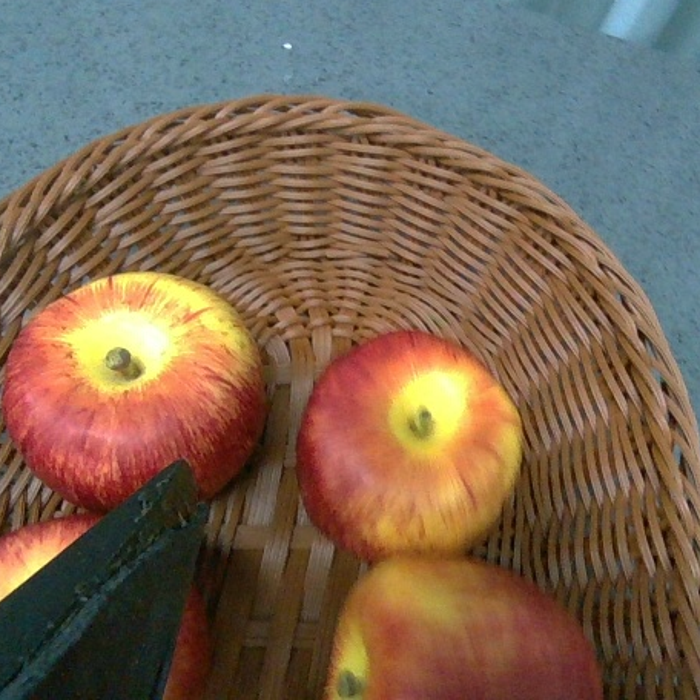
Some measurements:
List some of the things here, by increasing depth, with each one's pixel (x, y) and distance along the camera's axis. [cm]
red yellow apple: [416, 627], 13.8 cm
red yellow apple: [122, 378], 16.5 cm
red yellow apple: [406, 442], 17.1 cm

